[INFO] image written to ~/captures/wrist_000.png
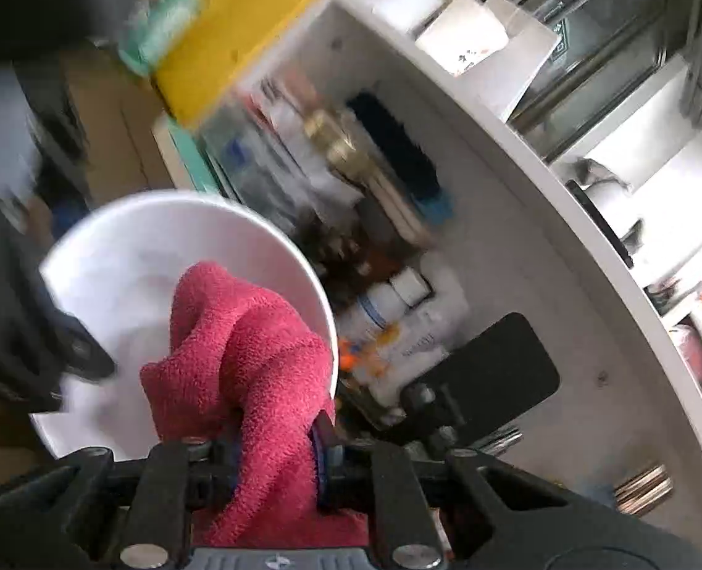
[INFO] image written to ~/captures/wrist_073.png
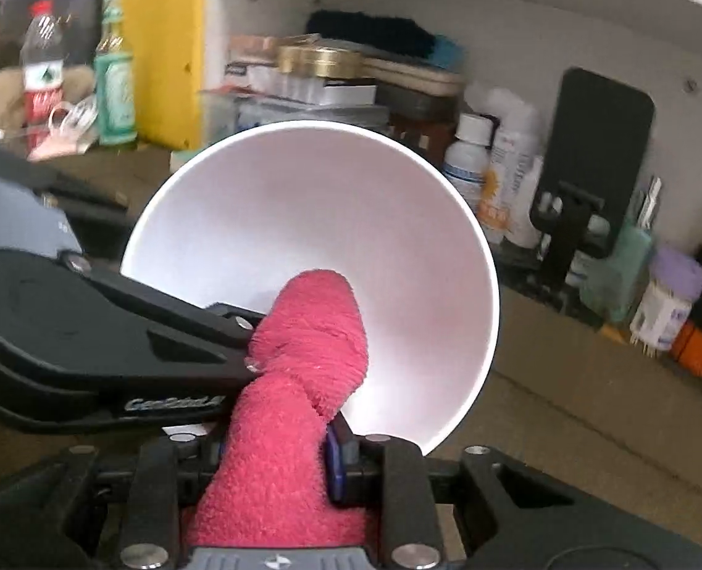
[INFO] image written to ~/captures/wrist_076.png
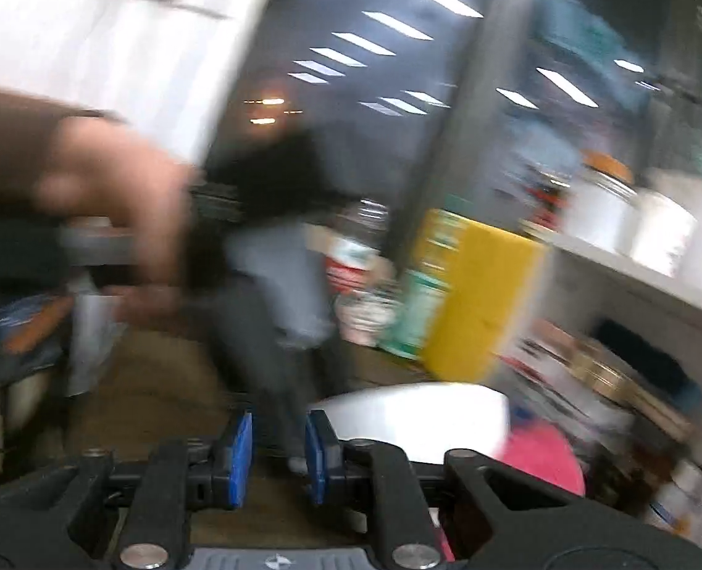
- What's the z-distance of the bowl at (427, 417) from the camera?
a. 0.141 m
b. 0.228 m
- b
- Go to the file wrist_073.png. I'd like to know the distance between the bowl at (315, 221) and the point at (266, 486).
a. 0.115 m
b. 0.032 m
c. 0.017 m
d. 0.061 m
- a
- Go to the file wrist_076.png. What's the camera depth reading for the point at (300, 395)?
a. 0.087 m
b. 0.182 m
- b
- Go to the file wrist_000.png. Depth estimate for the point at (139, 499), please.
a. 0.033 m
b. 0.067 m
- b
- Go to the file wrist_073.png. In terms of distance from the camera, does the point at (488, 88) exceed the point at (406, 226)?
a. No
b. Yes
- b
